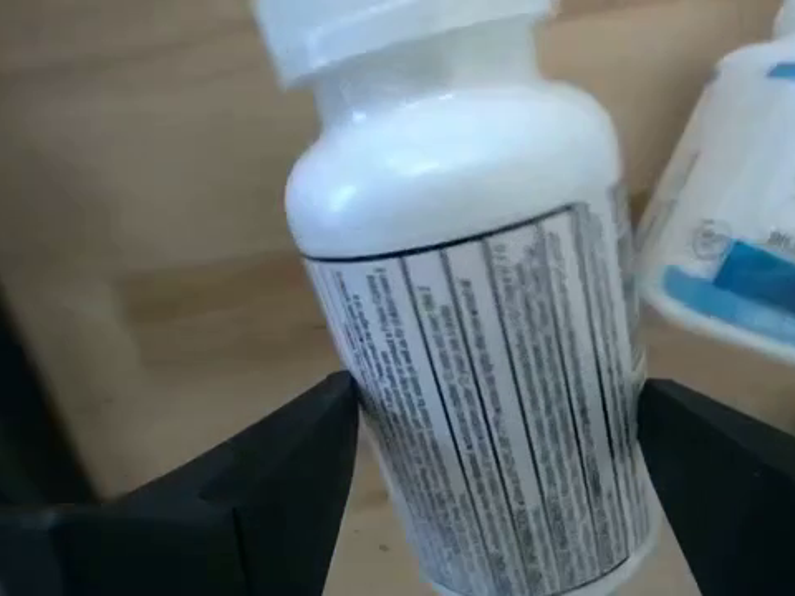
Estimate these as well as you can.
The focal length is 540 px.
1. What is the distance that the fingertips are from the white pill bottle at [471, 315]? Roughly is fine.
~3 cm.
